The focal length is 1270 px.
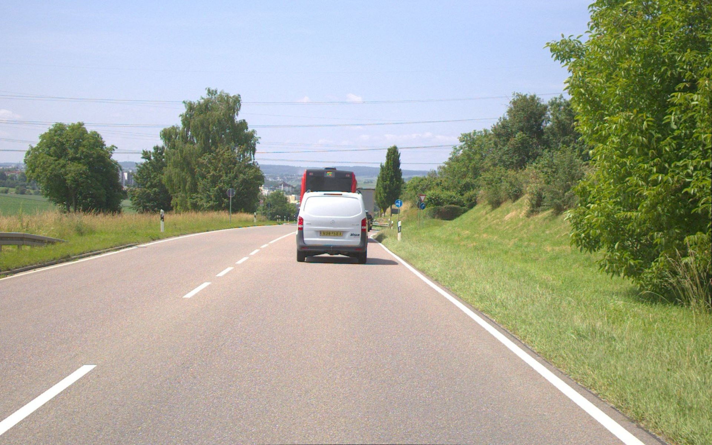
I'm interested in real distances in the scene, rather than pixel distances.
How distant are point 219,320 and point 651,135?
24.5ft

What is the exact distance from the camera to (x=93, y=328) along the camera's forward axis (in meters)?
14.9

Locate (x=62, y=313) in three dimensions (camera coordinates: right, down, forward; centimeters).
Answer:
(-388, 126, 1693)

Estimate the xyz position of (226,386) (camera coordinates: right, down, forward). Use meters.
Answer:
(-1.05, 1.38, 10.47)

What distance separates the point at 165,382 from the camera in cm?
1061

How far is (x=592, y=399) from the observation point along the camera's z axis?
10018 mm

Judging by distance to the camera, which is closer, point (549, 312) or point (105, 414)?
point (105, 414)

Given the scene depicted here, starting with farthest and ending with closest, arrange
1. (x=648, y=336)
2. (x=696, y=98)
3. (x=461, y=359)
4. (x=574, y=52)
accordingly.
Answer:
(x=574, y=52), (x=696, y=98), (x=648, y=336), (x=461, y=359)

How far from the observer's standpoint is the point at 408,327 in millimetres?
15667

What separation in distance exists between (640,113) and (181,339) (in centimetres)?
868

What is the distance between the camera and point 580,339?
12883mm

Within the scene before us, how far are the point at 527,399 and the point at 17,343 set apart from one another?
19.6ft

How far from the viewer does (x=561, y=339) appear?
42.9 ft

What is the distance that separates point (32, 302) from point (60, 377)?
8.03 metres

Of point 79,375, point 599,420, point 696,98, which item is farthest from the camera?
point 696,98

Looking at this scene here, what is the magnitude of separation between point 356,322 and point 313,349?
2.94 metres

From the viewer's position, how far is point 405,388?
10.5m

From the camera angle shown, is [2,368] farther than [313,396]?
Yes

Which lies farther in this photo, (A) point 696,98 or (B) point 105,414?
(A) point 696,98

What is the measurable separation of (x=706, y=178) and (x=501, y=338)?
5496 millimetres

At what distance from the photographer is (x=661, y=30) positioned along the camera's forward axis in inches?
774

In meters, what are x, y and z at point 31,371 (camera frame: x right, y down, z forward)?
(-2.84, 1.35, 11.22)

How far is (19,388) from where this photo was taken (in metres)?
10.4
